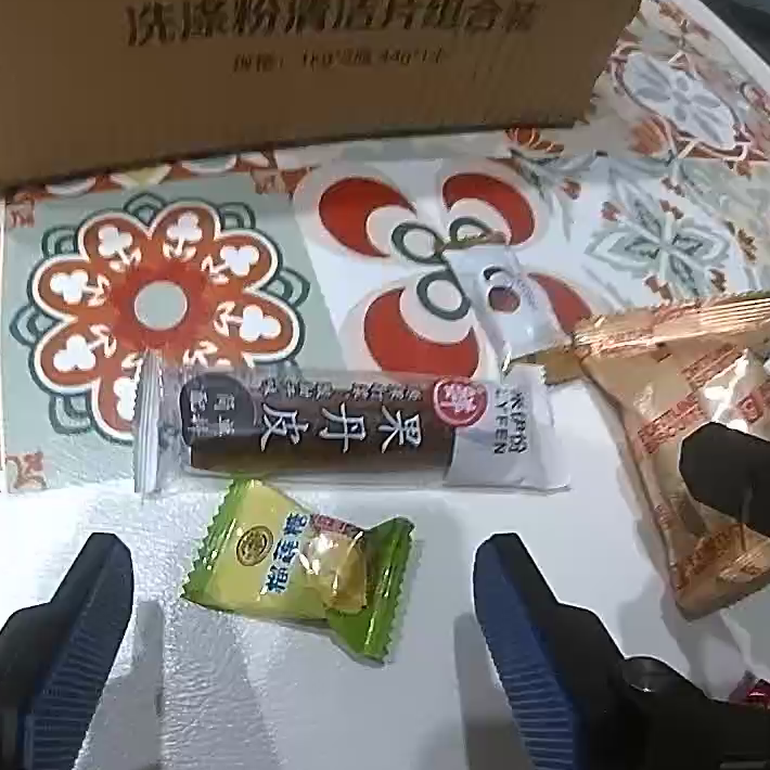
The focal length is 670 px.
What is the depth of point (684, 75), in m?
0.307
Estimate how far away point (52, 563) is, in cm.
14.1
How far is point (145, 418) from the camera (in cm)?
15.2
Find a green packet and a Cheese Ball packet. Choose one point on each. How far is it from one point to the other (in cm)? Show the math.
Green packet: at (272, 555), depth ≈ 14.0 cm
Cheese Ball packet: at (677, 369), depth ≈ 15.5 cm
Offset in the image plane ≈ 11.2 cm
Depth offset = 15.5 − 14.0 = 1.5 cm
Total distance = √(offset in the image plane² + depth offset²) = √(11.2² + 1.5²) = 11.3 cm
